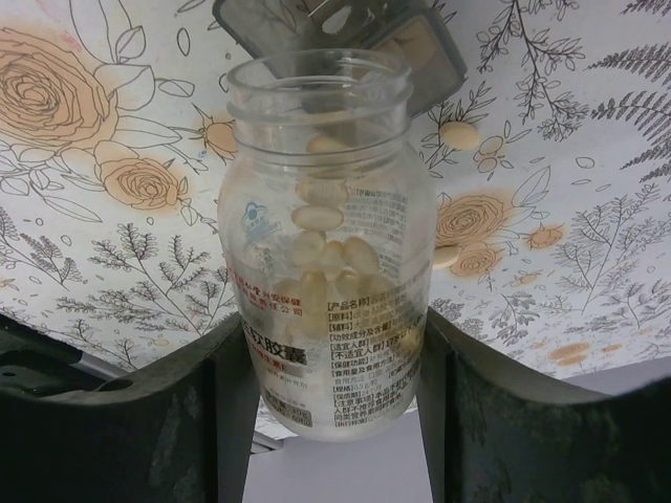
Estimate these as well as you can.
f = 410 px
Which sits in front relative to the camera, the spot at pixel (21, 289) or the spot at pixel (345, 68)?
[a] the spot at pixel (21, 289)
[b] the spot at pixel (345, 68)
[b]
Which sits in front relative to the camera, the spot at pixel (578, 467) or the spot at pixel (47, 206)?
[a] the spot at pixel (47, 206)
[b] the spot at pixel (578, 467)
[b]
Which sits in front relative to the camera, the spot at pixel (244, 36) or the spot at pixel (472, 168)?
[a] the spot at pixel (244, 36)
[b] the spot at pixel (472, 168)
[a]
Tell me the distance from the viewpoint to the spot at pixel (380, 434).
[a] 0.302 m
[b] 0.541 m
[b]
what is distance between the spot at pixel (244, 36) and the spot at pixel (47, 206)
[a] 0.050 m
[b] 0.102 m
[b]
